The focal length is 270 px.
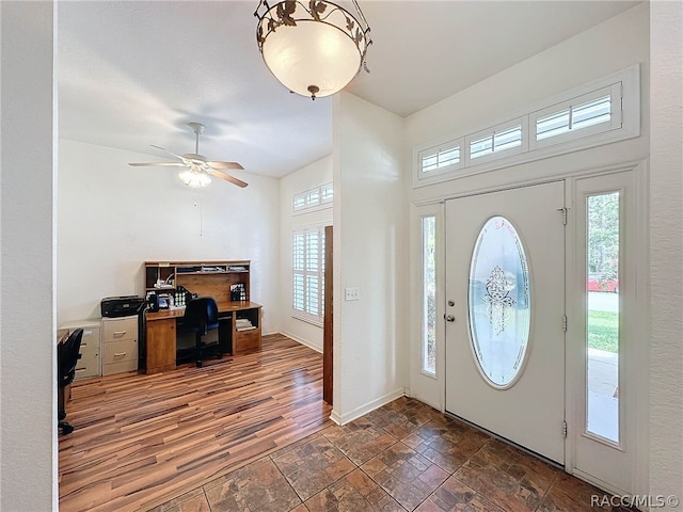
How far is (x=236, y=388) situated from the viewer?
10.6 feet

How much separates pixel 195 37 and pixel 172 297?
363 cm

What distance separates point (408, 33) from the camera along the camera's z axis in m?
1.95

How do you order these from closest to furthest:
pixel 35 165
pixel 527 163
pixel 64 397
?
1. pixel 35 165
2. pixel 527 163
3. pixel 64 397

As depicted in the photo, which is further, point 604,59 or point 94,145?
point 94,145

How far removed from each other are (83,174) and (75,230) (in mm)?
820

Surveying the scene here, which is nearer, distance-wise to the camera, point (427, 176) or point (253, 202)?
point (427, 176)

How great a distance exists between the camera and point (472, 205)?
2.51 meters

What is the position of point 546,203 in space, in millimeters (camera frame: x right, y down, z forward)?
(1581, -407, 2066)

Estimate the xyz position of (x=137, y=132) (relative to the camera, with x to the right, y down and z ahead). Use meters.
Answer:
(-2.69, -1.62, 3.53)

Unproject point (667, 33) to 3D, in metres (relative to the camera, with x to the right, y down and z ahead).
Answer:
(1.21, -0.83, 1.00)

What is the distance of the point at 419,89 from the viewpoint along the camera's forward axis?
8.50 feet

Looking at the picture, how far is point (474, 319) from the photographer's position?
2.52m

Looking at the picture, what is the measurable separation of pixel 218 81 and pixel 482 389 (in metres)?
3.74

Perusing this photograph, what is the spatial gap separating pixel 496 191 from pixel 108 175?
203 inches

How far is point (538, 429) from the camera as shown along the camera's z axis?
2094 mm

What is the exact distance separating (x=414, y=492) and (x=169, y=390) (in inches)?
114

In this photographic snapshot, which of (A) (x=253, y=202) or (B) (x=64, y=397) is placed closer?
(B) (x=64, y=397)

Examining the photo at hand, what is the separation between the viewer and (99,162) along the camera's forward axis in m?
3.95

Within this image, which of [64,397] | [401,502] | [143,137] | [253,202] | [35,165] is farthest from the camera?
[253,202]

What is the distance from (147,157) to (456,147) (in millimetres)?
4587

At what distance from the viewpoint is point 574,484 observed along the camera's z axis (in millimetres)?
1838

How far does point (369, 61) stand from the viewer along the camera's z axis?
7.34 feet
